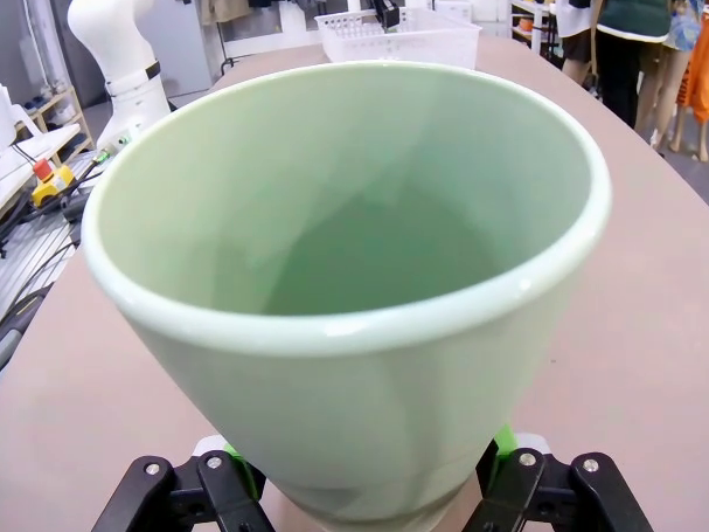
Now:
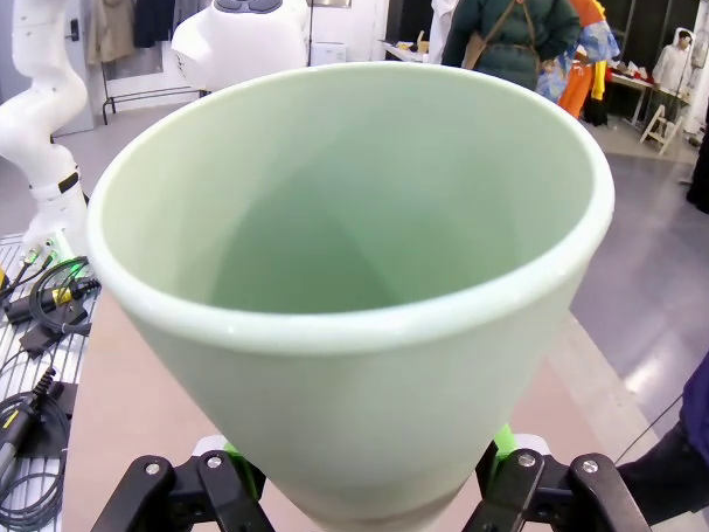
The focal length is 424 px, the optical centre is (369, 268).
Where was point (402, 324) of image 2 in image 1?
moved
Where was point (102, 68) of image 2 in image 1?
[218, 29]
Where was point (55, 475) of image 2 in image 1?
hidden
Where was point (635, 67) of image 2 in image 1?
out of view
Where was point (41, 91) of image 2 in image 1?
out of view
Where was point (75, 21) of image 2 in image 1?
out of view
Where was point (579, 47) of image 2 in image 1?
out of view
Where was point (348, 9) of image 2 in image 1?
out of view
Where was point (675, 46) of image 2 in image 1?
out of view
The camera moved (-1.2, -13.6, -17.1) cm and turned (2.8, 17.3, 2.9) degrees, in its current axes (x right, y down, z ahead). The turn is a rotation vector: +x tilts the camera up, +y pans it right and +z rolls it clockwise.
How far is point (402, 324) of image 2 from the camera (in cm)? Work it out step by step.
Match in image 1: it moved, so can't triangulate
Estimated depth ≈ 4.7 cm
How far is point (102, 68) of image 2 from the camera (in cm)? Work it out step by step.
Match in image 1: (218, 29)
Lens distortion: too large to triangulate
Estimated depth ≈ 297.3 cm
